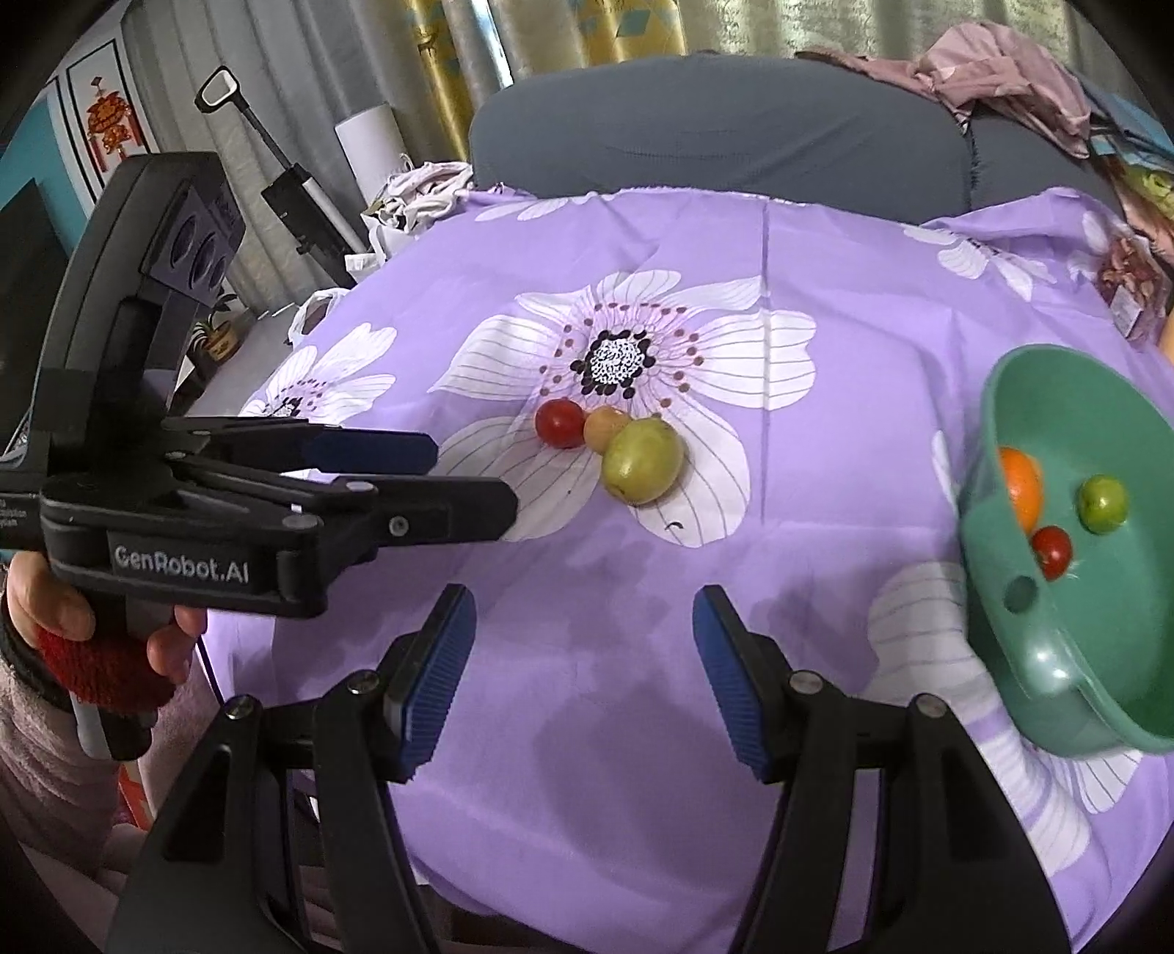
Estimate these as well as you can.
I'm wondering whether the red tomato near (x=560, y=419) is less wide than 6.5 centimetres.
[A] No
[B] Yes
[B]
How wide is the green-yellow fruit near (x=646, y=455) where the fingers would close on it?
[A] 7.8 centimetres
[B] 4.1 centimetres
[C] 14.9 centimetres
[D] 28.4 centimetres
[B]
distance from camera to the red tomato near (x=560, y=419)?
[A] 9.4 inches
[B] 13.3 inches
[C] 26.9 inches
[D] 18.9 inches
[A]
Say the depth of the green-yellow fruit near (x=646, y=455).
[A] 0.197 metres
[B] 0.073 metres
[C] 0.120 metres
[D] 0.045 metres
[A]
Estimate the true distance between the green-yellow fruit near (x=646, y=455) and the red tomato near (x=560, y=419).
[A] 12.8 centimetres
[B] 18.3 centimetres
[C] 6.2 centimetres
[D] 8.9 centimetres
[C]
